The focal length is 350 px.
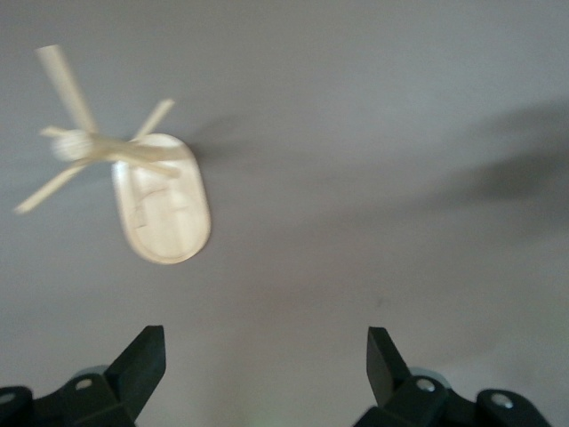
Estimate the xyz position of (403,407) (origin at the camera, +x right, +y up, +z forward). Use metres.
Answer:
(0.032, -0.052, 0.094)

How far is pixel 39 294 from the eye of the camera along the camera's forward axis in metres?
0.579

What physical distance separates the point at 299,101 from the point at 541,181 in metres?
0.515

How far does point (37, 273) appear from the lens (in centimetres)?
57.4

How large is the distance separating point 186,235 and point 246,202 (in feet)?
0.388

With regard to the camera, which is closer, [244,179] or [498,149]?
[244,179]

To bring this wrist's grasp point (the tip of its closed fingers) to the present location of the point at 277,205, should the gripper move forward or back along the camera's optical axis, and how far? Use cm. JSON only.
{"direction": "forward", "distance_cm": 45.3}

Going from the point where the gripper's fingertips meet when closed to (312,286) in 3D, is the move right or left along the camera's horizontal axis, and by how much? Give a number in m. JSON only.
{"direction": "right", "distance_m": 0.058}

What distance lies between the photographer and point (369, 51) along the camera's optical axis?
0.600 m

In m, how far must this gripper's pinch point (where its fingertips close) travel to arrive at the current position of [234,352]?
0.527

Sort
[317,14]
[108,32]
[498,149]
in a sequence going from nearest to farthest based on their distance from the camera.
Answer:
[108,32], [317,14], [498,149]

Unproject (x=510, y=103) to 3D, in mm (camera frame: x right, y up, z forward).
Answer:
(426, 217, 651)

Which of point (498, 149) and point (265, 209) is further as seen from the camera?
point (498, 149)

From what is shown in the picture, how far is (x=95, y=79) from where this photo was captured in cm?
54.4

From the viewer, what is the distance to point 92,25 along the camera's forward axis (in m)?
0.532

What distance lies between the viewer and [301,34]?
579 mm

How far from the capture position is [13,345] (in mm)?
586

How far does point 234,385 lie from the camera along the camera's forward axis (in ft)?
2.157

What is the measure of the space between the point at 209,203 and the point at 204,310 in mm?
197

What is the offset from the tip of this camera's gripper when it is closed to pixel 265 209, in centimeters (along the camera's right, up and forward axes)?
(-2.9, 7.6, 45.1)

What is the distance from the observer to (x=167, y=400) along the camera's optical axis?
2.107 ft

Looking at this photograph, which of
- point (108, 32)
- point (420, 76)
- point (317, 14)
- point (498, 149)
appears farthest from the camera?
point (498, 149)

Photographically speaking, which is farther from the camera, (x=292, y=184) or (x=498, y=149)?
(x=498, y=149)

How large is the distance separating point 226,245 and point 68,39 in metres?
0.408

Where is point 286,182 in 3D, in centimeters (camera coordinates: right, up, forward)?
(-0.1, 6.1, 61.4)

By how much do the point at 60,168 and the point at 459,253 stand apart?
2.429 feet

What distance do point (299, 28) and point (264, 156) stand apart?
22.1cm
